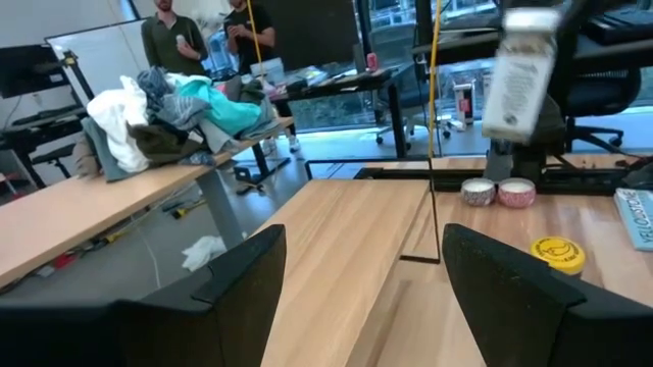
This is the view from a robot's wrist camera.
Aligning the claw with the white-lidded jar located at (520,71) in the gripper's own frame takes sixteen centimetres to the right and five centimetres up.
Ignoring sideways offset, the white-lidded jar located at (520,71) is ahead of the fingertips along the gripper's axis by twenty-one centimetres.
